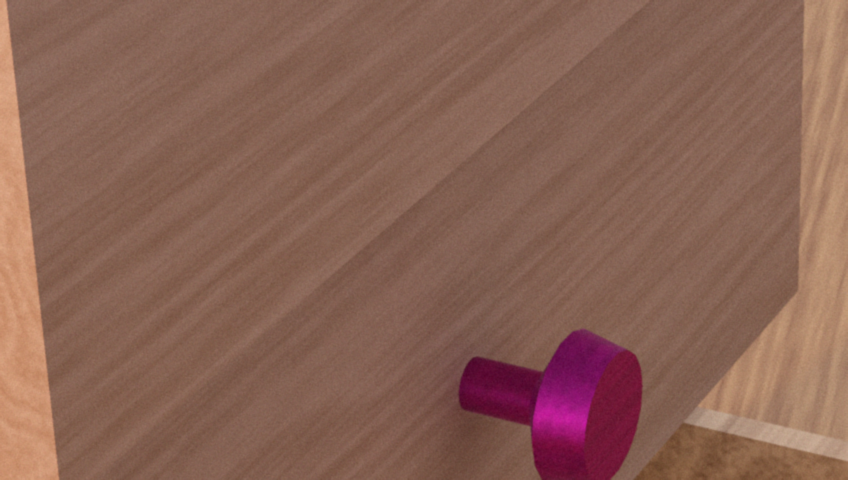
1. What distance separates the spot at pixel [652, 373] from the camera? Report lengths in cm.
61.6cm
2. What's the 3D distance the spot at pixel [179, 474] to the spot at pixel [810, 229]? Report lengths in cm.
87.2cm
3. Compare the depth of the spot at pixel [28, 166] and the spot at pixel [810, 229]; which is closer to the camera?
the spot at pixel [28, 166]
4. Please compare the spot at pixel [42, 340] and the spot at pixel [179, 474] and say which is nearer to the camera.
the spot at pixel [42, 340]
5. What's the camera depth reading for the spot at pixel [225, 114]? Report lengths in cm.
39.0cm
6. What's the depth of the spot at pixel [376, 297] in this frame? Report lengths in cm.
49.9cm
